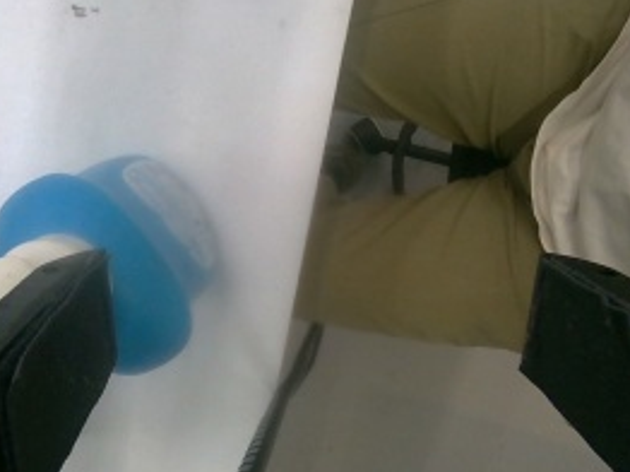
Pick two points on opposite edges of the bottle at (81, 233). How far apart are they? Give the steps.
True size: about 7.3 cm
Opposite edges: (14, 194), (190, 298)
Apparent size = sqrt((190 - 14)^2 + (298 - 194)^2) = 204 px
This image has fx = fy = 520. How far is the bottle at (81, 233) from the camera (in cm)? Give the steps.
Depth = focal length * true size / apparent size = 520 * 7.3 / 204 = 18.6 cm
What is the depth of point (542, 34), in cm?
43.2
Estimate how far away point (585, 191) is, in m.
0.423
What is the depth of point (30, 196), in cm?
17.9
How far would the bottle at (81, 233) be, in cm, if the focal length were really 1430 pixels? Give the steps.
Depth = focal length * true size / apparent size = 1430 * 7.3 / 204 = 51.2 cm
